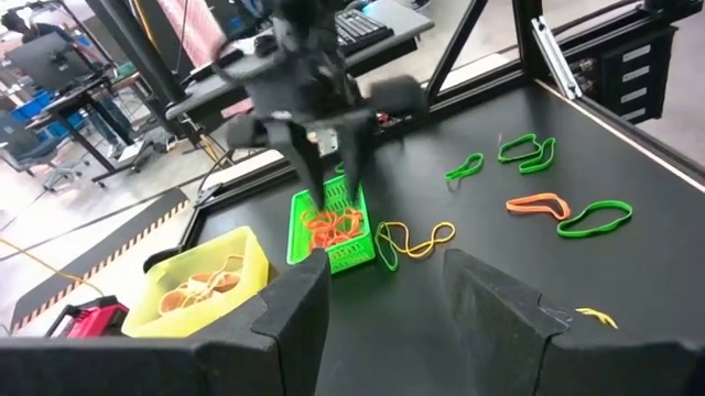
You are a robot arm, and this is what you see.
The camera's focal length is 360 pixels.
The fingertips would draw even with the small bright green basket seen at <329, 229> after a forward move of 38.9 cm.
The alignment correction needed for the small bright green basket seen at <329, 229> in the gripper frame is 5.0 cm to the left and 16.5 cm down.
